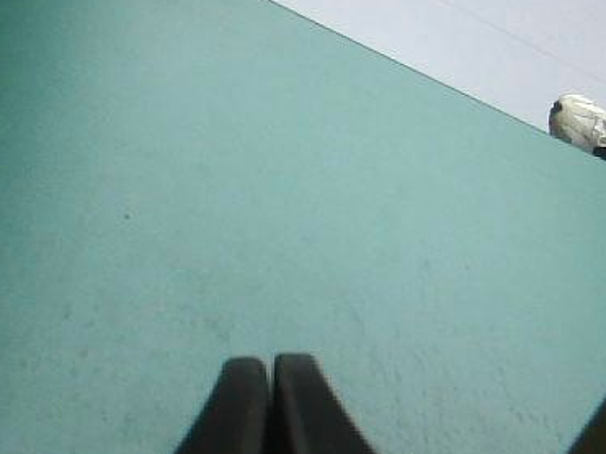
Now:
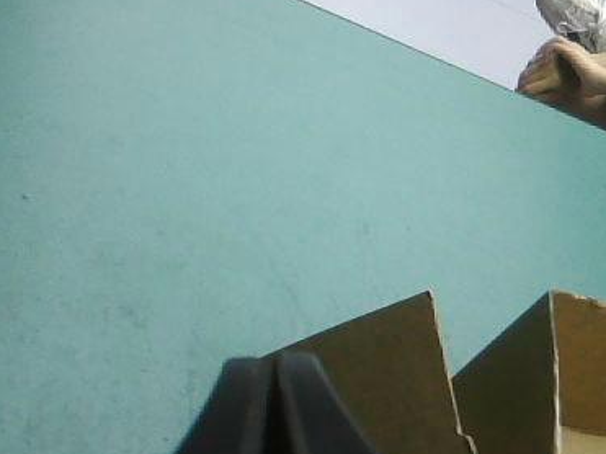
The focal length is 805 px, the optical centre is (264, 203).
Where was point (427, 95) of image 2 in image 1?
[487, 143]
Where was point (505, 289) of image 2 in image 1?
[558, 331]
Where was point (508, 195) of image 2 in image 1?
[563, 242]
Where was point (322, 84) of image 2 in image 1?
[390, 128]
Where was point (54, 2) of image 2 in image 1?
[155, 43]
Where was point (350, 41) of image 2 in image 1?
[417, 90]
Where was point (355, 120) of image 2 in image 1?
[420, 163]
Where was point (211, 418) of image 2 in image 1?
on the gripper
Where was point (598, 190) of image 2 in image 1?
out of view
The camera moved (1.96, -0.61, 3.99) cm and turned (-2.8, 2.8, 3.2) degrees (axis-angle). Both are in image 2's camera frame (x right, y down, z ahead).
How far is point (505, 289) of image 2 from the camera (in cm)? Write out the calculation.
Match in image 1: (558, 331)
Lens distortion: small
Corrected for the turn = (558, 331) rotated by (2.8, -2.8, -3.2) degrees = (518, 274)
Shift in y = 274 - 289 = -15 px
Pixels from centre = 274 - 203 = 71 px
Depth = (focal length · move down - pixels from centre · move ahead) / shift = (805 · (-0.61) - 71 · 3.99) / (-15) = (-491.05 - 283.29) / (-15) = -774.34 / (-15) = 51.6 cm
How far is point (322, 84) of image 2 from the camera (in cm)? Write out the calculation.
Match in image 1: (390, 128)
Lens distortion: small
Corrected for the turn = (390, 128) rotated by (2.8, -2.8, -3.2) degrees = (345, 83)
Shift in x = 345 - 322 = 23 px
Pixels from centre = 345 - 264 = 81 px
Depth = (focal length · move right - pixels from centre · move ahead) / shift = (805 · 1.96 - 81 · 3.99) / 23 = (1577.8 - 323.19) / 23 = 1254.61 / 23 = 54.5 cm
